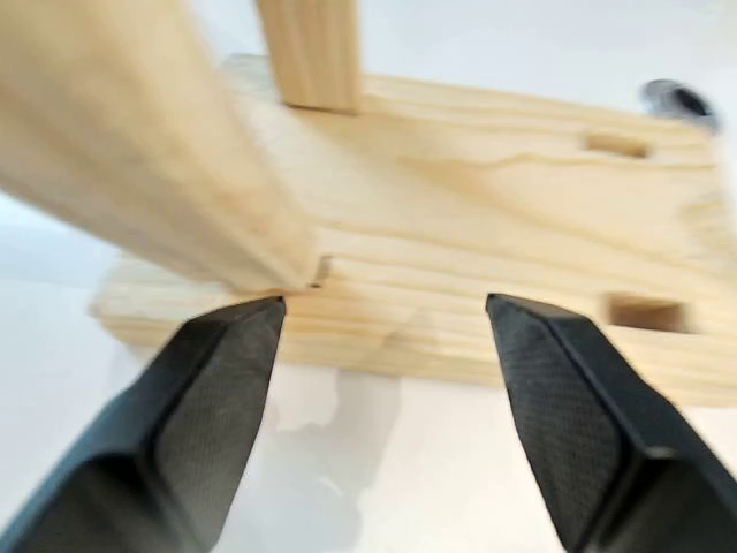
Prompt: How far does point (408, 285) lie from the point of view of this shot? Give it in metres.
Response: 0.129m.

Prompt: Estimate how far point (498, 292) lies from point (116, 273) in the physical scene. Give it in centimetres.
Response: 13.7cm.

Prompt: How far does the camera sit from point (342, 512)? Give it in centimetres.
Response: 11.9cm.

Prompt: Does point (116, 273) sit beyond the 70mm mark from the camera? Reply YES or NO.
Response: YES.

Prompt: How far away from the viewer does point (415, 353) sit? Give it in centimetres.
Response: 12.3cm.

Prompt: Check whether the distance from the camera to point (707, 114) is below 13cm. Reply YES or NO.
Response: NO.

